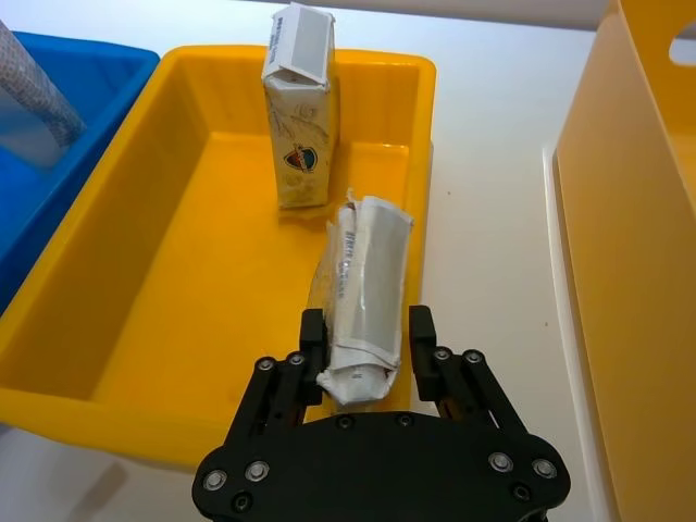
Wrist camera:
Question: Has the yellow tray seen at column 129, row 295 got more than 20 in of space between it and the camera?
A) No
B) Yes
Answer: A

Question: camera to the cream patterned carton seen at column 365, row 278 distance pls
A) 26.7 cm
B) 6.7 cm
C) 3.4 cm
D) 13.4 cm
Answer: D

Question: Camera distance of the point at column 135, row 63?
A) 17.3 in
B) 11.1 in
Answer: B

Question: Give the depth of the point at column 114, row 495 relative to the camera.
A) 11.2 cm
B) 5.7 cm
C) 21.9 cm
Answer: C

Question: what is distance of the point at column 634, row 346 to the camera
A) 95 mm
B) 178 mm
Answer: B

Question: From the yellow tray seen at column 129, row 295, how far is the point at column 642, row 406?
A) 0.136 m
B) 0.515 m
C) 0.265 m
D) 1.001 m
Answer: C

